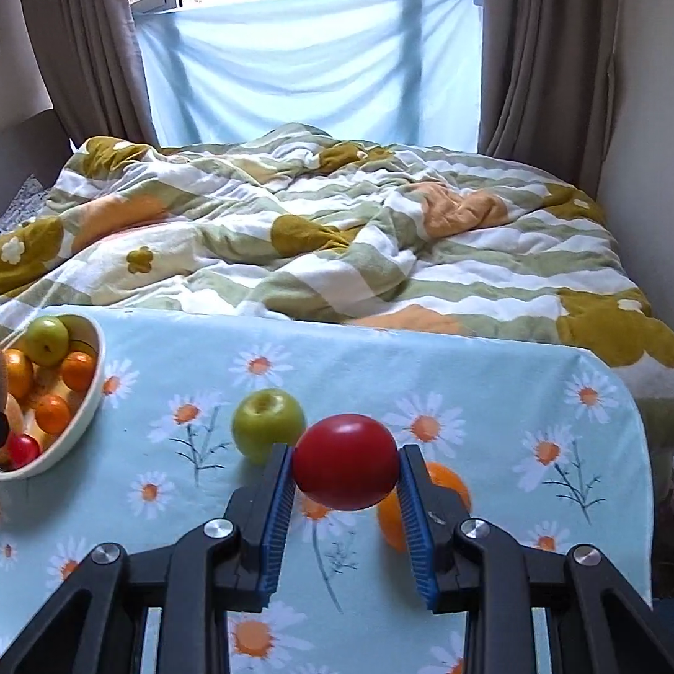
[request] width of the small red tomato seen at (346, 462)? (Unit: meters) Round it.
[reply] around 0.03 meters
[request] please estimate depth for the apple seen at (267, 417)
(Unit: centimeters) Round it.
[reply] around 24 centimeters
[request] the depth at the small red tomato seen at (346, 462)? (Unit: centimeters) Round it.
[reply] around 10 centimeters
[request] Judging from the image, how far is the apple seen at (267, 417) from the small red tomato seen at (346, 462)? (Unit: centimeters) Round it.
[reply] around 14 centimeters
